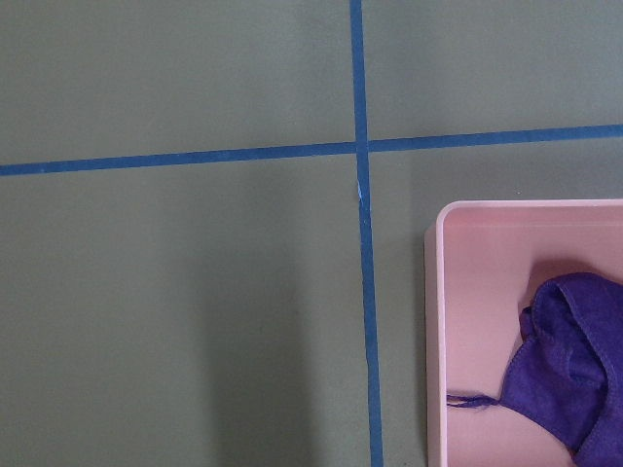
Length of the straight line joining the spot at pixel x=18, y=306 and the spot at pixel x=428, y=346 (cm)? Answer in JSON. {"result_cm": 36.5}
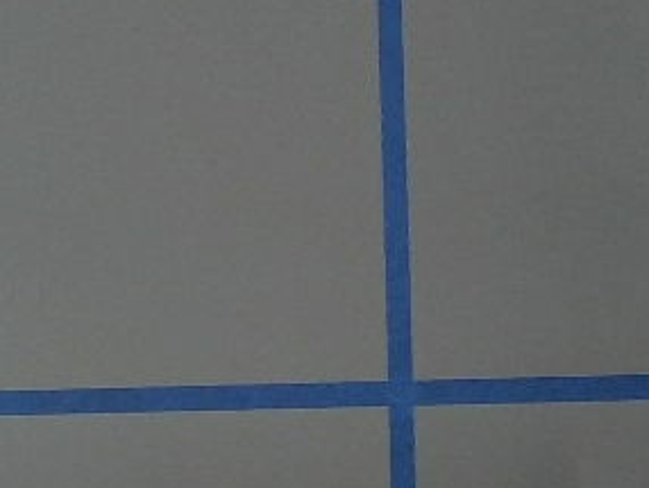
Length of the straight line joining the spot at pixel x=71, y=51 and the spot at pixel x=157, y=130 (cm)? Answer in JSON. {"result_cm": 5.2}
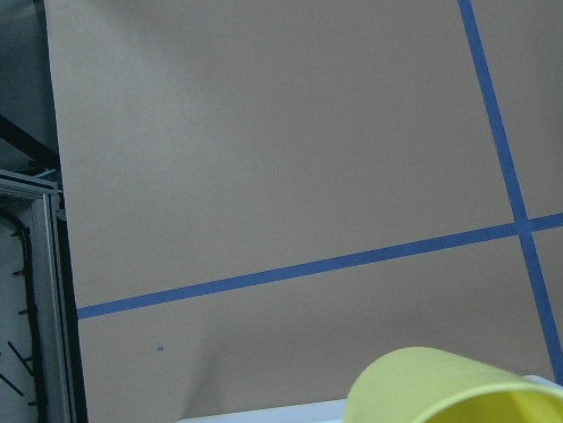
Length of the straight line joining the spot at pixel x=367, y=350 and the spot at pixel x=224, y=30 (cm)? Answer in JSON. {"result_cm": 31.3}
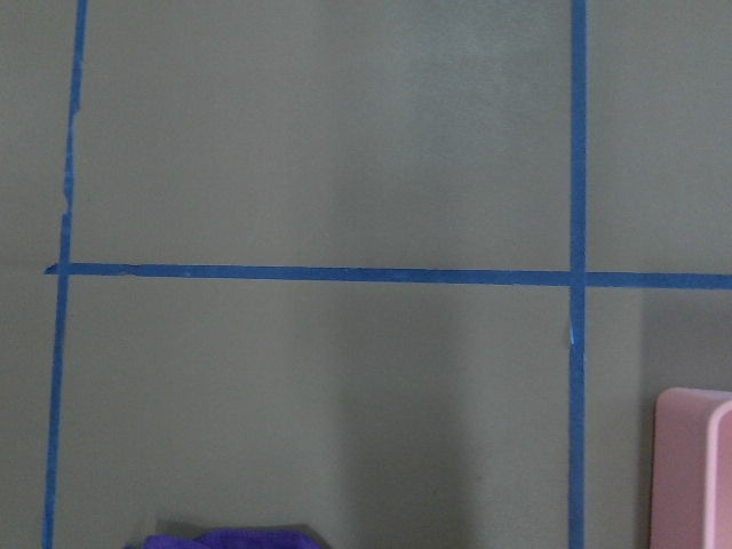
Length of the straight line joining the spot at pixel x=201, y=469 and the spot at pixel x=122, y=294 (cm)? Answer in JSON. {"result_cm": 15.3}
